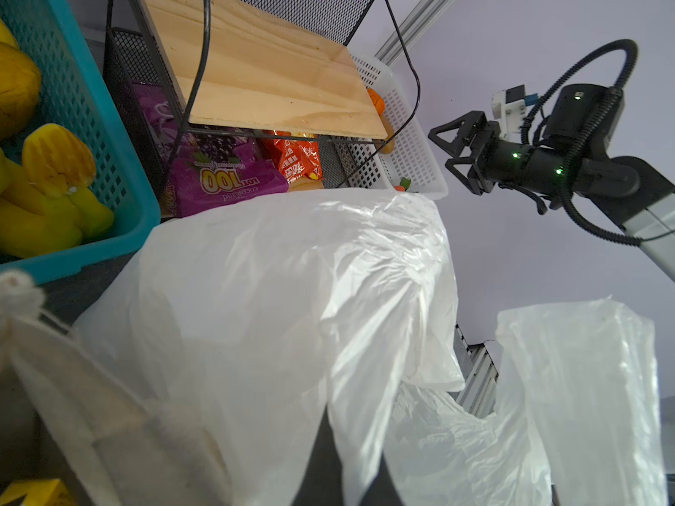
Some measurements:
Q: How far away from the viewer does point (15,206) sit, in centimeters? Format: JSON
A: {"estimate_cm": 23.1}
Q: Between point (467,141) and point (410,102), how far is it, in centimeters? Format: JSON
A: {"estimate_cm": 37.4}
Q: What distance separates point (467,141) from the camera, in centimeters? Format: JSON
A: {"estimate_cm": 40.9}
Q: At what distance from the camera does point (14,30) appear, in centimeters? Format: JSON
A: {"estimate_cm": 28.3}
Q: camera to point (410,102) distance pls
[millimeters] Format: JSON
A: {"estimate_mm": 719}
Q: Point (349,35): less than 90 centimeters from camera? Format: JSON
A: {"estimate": true}
